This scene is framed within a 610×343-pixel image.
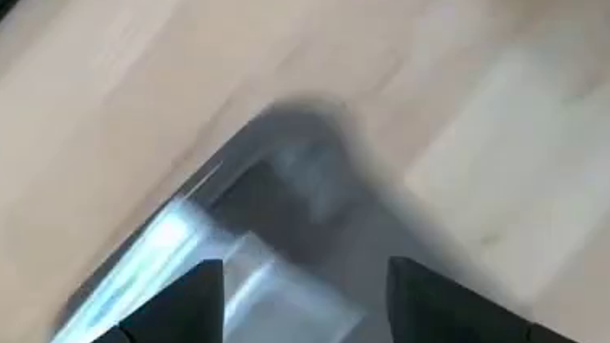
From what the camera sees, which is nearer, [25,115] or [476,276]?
[25,115]

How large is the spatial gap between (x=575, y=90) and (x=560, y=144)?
0.093ft

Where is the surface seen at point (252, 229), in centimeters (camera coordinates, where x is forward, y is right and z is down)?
(25.7, -2.7, 2.9)

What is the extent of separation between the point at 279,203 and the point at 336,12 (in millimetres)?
101

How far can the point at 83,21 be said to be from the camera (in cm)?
25.3

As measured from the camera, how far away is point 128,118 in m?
0.255

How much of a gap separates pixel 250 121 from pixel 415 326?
7.27 inches

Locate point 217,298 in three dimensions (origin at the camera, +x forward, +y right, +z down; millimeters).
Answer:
(88, -15, 22)

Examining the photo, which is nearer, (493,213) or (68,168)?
(68,168)

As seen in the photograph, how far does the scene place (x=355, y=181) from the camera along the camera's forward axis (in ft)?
0.875

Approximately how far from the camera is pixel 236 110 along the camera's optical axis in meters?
0.261

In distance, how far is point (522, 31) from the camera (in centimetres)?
28.0

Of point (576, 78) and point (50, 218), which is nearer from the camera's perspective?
point (50, 218)

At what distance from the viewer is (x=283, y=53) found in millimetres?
265

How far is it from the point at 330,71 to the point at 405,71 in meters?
0.039

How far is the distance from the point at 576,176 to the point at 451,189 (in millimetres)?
66

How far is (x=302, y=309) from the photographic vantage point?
0.260m

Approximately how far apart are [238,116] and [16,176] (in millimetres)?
115

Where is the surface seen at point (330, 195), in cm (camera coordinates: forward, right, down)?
(26.4, 1.2, 1.2)

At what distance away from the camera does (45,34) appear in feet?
0.821

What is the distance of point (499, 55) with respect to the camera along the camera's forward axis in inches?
10.96
